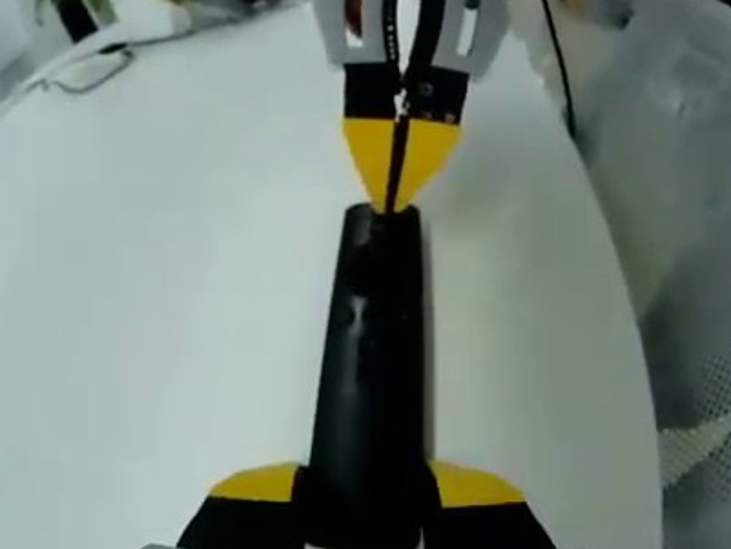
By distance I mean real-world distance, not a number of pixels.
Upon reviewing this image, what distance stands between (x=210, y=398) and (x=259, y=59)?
374mm

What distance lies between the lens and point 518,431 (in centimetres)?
13.0

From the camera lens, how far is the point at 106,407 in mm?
140

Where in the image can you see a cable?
(555, 41)

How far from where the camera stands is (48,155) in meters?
0.296

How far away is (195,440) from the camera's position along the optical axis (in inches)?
5.25

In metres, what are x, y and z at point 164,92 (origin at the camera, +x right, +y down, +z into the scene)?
(-0.219, -0.197, 0.345)

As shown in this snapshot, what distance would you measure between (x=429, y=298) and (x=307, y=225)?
77 millimetres

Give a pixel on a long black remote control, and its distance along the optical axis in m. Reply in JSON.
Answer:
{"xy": [370, 347], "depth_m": 0.141}

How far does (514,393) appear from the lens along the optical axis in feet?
0.458

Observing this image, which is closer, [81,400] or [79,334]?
[81,400]

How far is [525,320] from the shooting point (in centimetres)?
15.9

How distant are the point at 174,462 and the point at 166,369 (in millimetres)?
43

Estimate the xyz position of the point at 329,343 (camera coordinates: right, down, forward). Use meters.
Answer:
(-0.014, 0.027, 0.148)

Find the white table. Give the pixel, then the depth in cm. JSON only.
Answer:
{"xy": [79, 347], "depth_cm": 15.9}

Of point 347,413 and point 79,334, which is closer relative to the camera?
point 347,413

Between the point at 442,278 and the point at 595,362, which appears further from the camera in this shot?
the point at 442,278

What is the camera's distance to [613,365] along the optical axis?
0.463ft

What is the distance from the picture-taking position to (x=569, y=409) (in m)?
0.132

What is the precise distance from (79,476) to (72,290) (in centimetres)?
11.3
